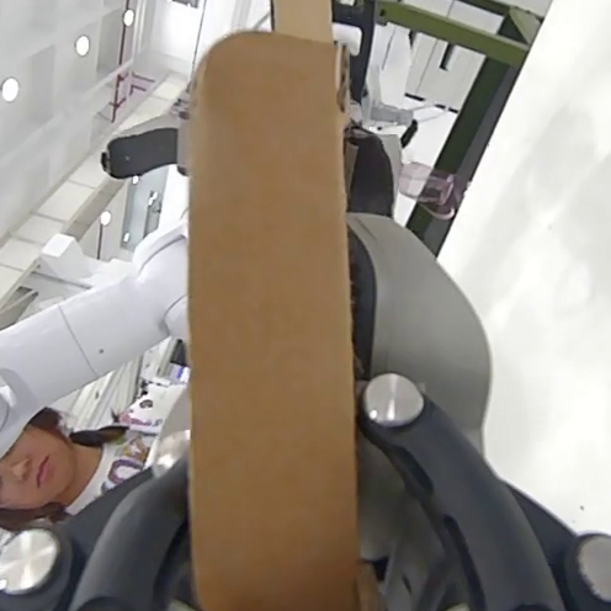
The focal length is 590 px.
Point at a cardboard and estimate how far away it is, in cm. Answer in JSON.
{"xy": [275, 527], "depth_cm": 7.4}
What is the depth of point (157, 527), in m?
0.073
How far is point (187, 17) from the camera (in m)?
6.622
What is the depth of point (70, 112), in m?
6.640
